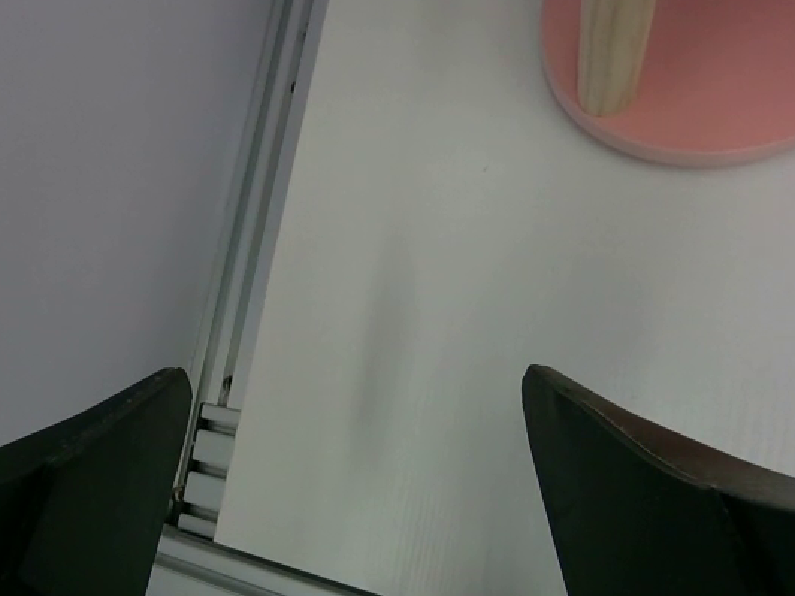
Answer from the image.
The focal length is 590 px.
Input: After going 400 millimeters forward, am I still short of the rail at 257,247? Answer in JSON.
Output: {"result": false}
Input: How far does the rail at 257,247 sit to either side of the jaws in mm? Answer in JSON. Count left as positive.
Output: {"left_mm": 71}
